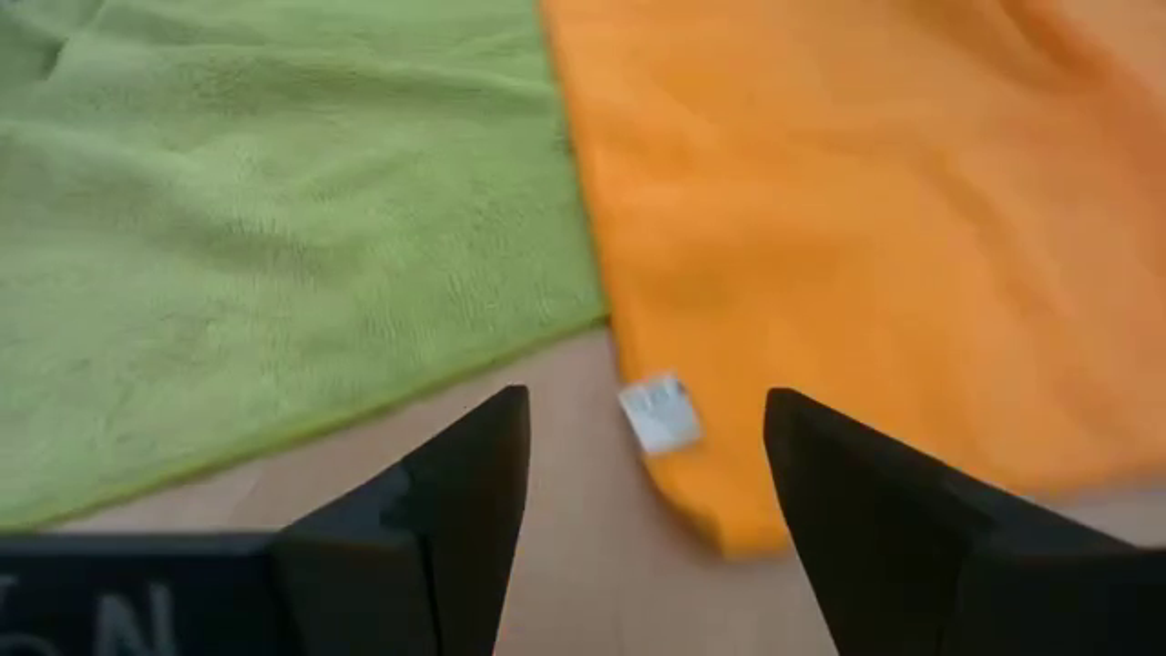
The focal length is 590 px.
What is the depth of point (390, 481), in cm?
7.2
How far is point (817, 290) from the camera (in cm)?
19.9
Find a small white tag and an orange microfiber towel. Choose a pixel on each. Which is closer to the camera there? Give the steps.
Small white tag: at (653, 399), depth ≈ 17.6 cm
Orange microfiber towel: at (871, 164), depth ≈ 23.0 cm
Compare the depths: 17.6 < 23.0
Answer: small white tag
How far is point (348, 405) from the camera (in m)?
0.169
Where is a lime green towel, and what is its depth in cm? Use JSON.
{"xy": [294, 228], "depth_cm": 19.7}
